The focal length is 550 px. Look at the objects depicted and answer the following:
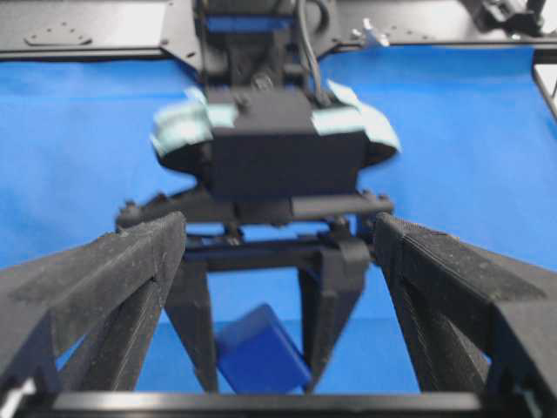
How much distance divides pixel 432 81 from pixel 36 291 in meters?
0.552

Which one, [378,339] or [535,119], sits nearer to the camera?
[378,339]

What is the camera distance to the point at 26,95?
57.3cm

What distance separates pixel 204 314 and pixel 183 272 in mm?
20

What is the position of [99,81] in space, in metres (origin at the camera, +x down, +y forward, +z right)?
(-0.130, 0.582, -0.178)

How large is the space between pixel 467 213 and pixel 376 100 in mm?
160

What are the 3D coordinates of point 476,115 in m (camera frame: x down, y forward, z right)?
(-0.090, 0.555, 0.208)

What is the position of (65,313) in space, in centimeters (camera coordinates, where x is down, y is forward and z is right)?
(1.8, 9.3, -3.4)

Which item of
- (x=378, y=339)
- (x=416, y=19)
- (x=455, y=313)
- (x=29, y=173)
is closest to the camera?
(x=455, y=313)

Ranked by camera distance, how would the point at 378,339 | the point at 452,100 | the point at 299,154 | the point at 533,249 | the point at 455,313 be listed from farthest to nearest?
the point at 452,100
the point at 533,249
the point at 378,339
the point at 299,154
the point at 455,313

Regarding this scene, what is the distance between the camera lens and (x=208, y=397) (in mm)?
72

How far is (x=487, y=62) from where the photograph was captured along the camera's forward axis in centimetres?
58.6

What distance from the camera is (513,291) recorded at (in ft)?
0.320

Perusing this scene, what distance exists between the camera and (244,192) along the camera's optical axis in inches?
8.49

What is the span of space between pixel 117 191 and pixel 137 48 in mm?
192

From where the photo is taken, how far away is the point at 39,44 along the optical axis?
0.632 metres

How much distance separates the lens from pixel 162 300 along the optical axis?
0.485ft

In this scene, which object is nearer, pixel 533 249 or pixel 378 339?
pixel 378 339

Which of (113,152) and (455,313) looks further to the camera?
(113,152)

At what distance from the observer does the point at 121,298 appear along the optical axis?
11.8 cm

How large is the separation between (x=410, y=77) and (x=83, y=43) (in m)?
0.369

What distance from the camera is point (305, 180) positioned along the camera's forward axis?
0.714 feet

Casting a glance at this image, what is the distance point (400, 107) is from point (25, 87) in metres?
0.390
